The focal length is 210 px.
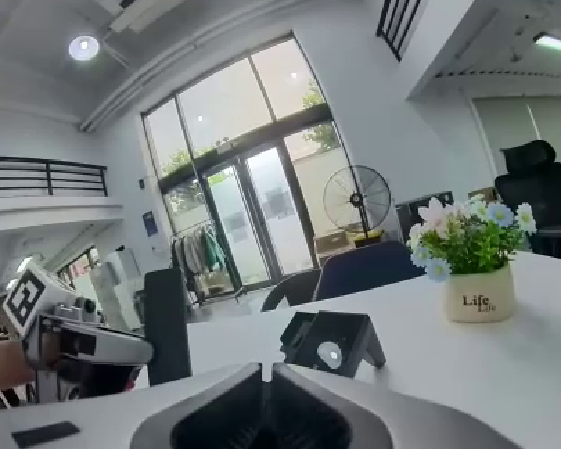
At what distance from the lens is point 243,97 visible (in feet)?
12.178

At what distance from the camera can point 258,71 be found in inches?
144.19

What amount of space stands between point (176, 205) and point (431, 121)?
4692mm

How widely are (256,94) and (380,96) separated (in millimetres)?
2088

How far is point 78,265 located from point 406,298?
24.176 feet

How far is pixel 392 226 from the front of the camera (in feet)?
9.598

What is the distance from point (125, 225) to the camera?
3.904 metres

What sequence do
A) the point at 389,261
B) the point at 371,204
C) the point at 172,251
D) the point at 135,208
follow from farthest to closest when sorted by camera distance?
the point at 135,208
the point at 172,251
the point at 371,204
the point at 389,261

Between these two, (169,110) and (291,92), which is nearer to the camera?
(291,92)

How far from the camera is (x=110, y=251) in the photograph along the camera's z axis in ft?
13.209

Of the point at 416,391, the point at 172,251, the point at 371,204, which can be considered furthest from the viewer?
the point at 172,251

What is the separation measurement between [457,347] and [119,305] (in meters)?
5.133

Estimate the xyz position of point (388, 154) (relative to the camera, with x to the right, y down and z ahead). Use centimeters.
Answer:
(161.7, -109.2, 301.4)

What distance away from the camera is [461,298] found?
24.8cm

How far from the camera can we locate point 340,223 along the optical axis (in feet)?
9.953

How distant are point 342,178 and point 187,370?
3160 millimetres

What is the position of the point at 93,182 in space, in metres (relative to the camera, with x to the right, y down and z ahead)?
(-4.041, -1.105, 3.697)

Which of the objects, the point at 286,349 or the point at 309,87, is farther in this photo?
the point at 309,87

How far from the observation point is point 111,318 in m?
3.589

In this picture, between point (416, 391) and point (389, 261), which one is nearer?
point (416, 391)

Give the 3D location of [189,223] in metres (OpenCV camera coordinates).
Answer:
(-1.771, -0.051, 3.897)

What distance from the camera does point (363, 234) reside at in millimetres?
2940

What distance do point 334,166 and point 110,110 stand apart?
4815 millimetres
